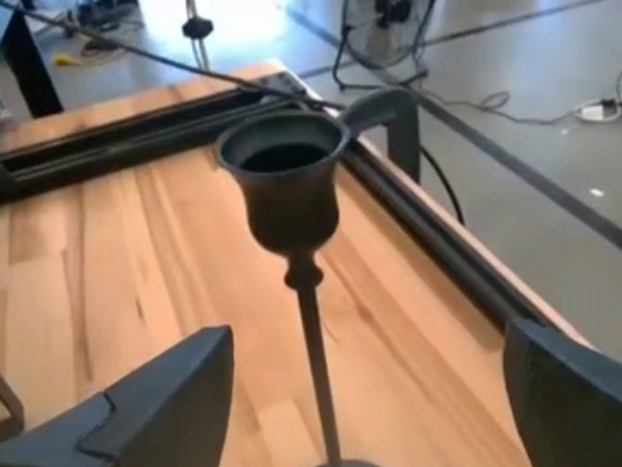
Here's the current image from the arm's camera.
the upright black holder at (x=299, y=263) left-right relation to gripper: left
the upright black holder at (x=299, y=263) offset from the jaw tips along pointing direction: 0.047 m
